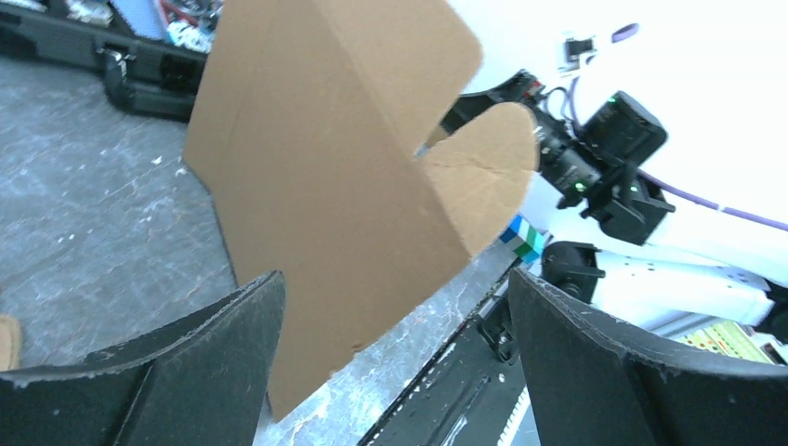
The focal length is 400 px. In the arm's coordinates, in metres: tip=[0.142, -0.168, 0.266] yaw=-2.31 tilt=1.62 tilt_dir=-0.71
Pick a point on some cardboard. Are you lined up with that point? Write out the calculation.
Cardboard: pixel (337, 74)
Going straight down, the gripper lands at: (216, 440)
Gap right in the image ≈ -0.033 m, ignoring height (the point only appears right of the landing spot because of the viewpoint)
Gap up in the image ≈ 0.139 m
Image right, in the arm's axes = (cos(yaw), sin(yaw)) = (cos(-2.31), sin(-2.31)) = (-0.674, -0.739)
Image up, in the arm's axes = (-sin(yaw), cos(yaw)) = (0.739, -0.674)
Move = gap right × image right + gap up × image up = -0.033 × (-0.674, -0.739) + 0.139 × (0.739, -0.674) = (0.125, -0.069) m
Goal = tip + move = (0.142, -0.168) + (0.125, -0.069) = (0.267, -0.237) m
Distance to move = √(0.125² + (-0.069)²) = 0.143 m
Lined up (within 0.02 m)? 0.143 ≥ 0.02, so no
